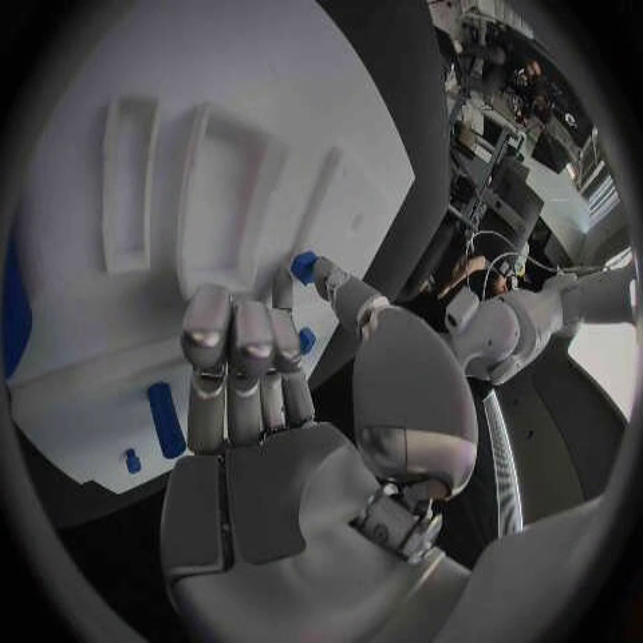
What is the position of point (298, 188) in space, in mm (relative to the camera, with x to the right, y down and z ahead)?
(-12, -69, 105)

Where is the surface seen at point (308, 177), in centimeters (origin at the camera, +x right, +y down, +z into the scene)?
(-0.5, -7.6, 10.5)

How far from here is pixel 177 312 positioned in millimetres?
90

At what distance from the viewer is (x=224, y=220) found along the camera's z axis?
0.09m

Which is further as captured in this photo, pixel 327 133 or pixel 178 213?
pixel 327 133

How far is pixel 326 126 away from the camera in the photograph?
0.09 m

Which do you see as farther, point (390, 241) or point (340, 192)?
point (390, 241)

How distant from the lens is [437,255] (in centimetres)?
116.8

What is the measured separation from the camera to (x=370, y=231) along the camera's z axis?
19.7cm

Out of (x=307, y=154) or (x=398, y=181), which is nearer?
(x=307, y=154)

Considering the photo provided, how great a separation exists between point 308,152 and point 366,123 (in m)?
0.06

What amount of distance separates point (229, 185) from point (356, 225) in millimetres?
127

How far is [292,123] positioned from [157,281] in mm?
99

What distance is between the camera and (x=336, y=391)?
1.03 metres

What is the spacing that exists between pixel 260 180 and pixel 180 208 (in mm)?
43

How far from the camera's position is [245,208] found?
9.0cm

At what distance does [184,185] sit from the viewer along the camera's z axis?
0.201ft

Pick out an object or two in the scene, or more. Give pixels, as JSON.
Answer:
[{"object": "task board", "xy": [176, 82]}]
